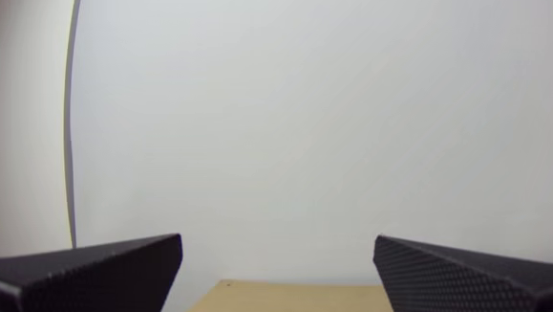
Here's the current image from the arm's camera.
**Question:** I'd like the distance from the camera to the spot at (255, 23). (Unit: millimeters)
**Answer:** 585 millimeters

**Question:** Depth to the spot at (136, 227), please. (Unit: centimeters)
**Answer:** 63.3 centimeters

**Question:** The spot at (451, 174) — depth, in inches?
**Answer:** 20.5 inches

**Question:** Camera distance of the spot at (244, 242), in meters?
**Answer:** 0.586 meters

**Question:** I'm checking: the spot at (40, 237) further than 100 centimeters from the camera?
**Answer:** no

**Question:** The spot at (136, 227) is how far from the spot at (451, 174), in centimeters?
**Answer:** 61.8 centimeters

